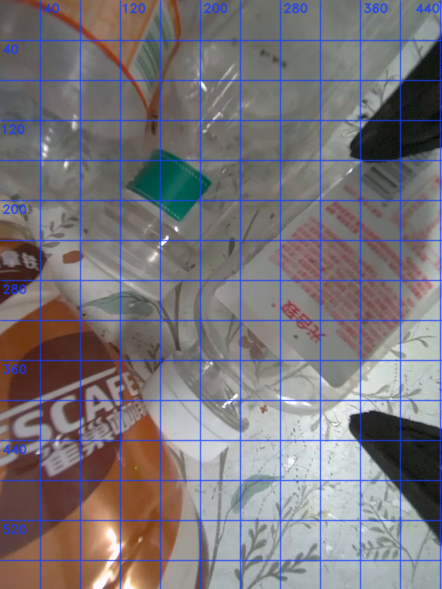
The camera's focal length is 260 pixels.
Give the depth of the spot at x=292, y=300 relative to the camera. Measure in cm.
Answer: approximately 8.7 cm
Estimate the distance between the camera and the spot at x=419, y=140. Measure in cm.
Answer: approximately 8.3 cm
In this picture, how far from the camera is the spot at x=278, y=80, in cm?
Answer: approximately 8.3 cm
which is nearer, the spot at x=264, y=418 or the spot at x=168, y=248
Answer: the spot at x=168, y=248
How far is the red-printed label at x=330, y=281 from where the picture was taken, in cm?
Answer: approximately 8.8 cm
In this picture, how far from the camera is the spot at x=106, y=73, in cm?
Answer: approximately 8.4 cm
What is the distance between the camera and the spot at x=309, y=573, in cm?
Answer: approximately 13.3 cm
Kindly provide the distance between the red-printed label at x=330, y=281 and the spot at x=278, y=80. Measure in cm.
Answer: approximately 6.8 cm
